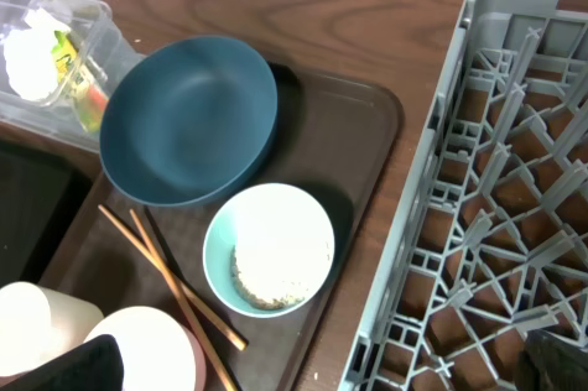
(1) Would a 49 millimetres slot accommodate the white bowl seen at (274, 215) widthwise?
(a) Yes
(b) No
Solution: (b) No
(2) Find which of the white bowl seen at (274, 215) and the dark-blue bowl seen at (188, 121) lies farther from the camera.
(a) the white bowl
(b) the dark-blue bowl
Solution: (b) the dark-blue bowl
